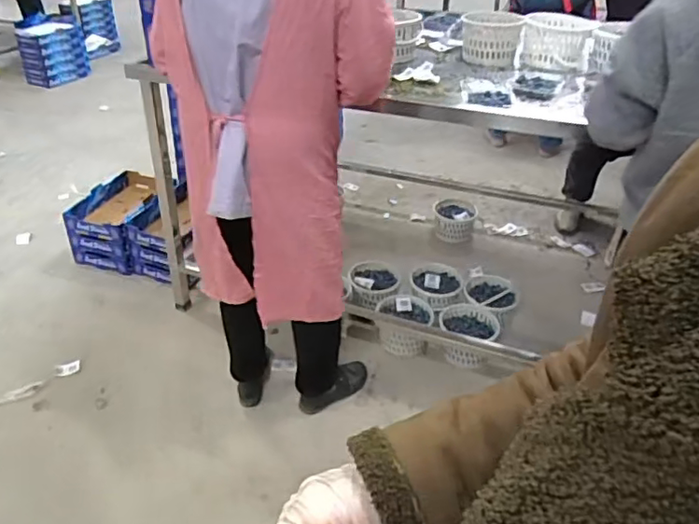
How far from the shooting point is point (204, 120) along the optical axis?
1.16m

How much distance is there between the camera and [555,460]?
0.797 ft

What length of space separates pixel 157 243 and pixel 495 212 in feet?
4.43

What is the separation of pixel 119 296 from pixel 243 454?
0.75m

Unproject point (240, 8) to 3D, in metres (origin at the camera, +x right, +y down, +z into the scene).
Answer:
(-0.201, -0.465, 0.996)

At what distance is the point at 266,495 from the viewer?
1.44 metres

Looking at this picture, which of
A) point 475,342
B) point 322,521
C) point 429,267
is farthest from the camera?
point 429,267

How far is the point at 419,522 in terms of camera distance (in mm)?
392

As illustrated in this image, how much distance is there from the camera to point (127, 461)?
1.42 m

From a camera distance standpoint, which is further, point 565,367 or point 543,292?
point 543,292

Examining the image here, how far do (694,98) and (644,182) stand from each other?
17.1 centimetres

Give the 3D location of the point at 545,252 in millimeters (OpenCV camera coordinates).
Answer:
(709, -48, 2176)

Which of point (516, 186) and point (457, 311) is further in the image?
point (516, 186)

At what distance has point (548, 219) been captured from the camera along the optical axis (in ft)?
7.51

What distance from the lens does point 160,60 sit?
45.92 inches

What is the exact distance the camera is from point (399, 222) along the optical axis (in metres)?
2.33

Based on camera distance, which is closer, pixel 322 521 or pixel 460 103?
pixel 322 521

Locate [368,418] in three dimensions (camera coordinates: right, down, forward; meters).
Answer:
(0.043, 0.402, 1.597)

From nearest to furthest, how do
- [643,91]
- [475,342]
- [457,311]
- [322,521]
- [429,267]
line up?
1. [322,521]
2. [643,91]
3. [475,342]
4. [457,311]
5. [429,267]

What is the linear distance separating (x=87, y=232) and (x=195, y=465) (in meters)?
0.93

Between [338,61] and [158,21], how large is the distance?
0.39 metres

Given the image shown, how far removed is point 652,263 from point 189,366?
61.40 inches

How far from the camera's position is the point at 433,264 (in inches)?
79.08
